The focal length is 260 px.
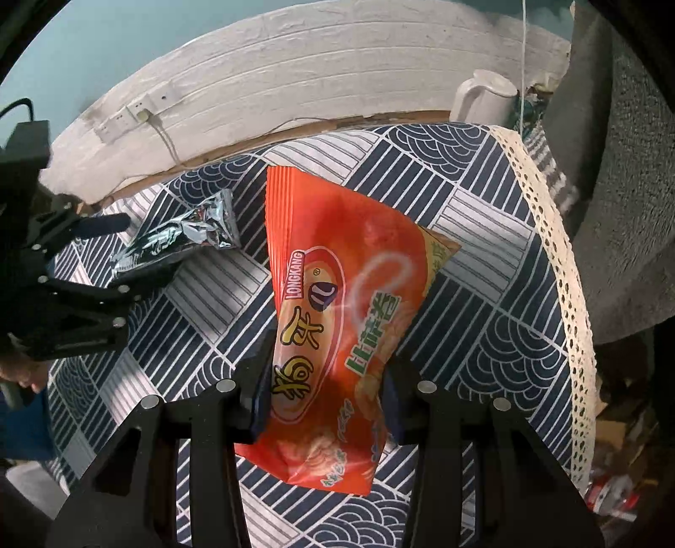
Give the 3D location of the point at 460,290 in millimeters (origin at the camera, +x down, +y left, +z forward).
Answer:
(12, -92, 163)

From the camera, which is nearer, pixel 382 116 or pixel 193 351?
pixel 193 351

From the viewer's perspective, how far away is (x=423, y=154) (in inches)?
7.58

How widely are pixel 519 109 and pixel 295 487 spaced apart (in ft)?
2.68

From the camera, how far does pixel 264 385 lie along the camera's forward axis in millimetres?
81

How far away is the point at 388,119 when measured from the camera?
0.68m

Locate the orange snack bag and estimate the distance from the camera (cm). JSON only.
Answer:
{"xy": [338, 321], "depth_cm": 9.6}

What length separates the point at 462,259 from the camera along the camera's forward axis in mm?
169

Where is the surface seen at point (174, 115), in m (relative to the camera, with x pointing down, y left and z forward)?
(-0.459, 0.442, 0.559)

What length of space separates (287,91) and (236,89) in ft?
0.45

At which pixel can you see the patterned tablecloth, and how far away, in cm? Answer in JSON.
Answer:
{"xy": [485, 303], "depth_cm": 15.5}

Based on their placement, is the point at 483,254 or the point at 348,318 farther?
the point at 483,254

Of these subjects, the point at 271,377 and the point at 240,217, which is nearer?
the point at 271,377

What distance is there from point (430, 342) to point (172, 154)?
0.91 metres

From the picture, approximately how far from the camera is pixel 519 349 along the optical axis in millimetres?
137

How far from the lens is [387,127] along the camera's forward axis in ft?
0.65

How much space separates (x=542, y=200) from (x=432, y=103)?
2.174 ft

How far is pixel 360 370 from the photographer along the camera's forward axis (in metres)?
0.09

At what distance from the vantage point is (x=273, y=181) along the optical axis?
0.12 m

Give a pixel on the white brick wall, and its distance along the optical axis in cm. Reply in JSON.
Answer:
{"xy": [295, 76], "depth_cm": 52.7}
